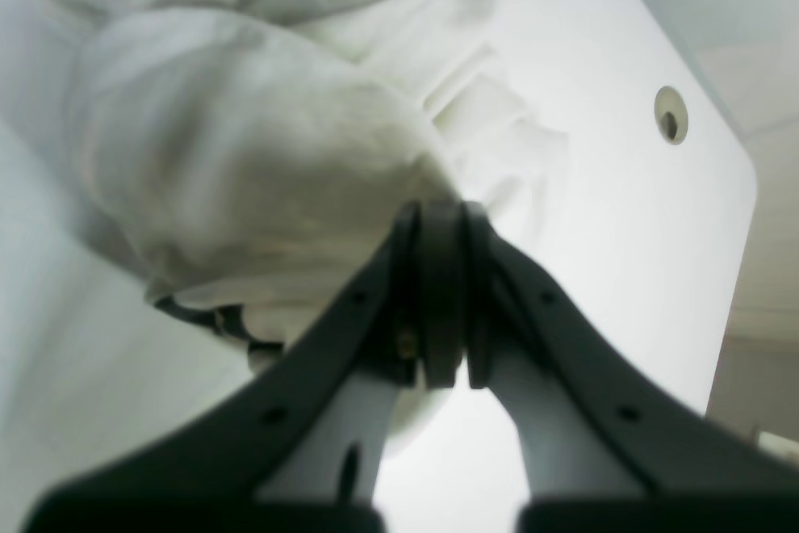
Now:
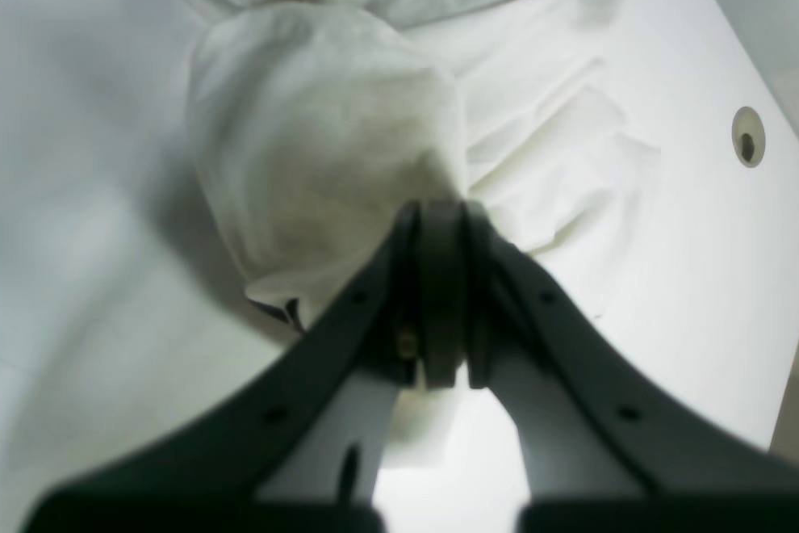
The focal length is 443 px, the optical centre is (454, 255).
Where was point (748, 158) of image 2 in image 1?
[672, 136]
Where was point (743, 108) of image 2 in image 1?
[664, 88]
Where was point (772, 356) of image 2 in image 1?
[702, 322]
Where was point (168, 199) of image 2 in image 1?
[64, 210]
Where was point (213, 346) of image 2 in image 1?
[125, 353]
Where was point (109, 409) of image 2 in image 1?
[18, 423]
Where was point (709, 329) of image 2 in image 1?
[639, 301]
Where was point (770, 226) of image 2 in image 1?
[696, 200]
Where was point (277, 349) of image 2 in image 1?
[194, 351]
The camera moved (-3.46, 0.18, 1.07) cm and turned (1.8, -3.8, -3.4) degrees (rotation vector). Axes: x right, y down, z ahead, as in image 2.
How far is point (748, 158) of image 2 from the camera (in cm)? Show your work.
In image 1: (672, 136)
Lens distortion: small
With the camera's turn undone = (672, 136) rotated by (-1.8, 3.8, 3.4) degrees = (714, 161)
Parallax in x = 714 - 748 = -34 px
Pixels from centre = 714 - 454 = 260 px
Depth = (focal length * move right - pixels from centre * move ahead) / parallax = (443 * (-3.46) - 260 * 1.07) / (-34) = (-1532.78 - 278.2) / (-34) = -1810.98 / (-34) = 53.3 cm
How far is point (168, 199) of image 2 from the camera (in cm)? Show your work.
In image 1: (64, 210)
Lens distortion: small
With the camera's turn undone = (64, 210) rotated by (-1.8, 3.8, 3.4) degrees = (117, 205)
Parallax in x = 117 - 168 = -51 px
Pixels from centre = 117 - 454 = -337 px
Depth = (focal length * move right - pixels from centre * move ahead) / parallax = (443 * (-3.46) - (-337) * 1.07) / (-51) = (-1532.78 - (-360.59)) / (-51) = -1172.19 / (-51) = 23.0 cm
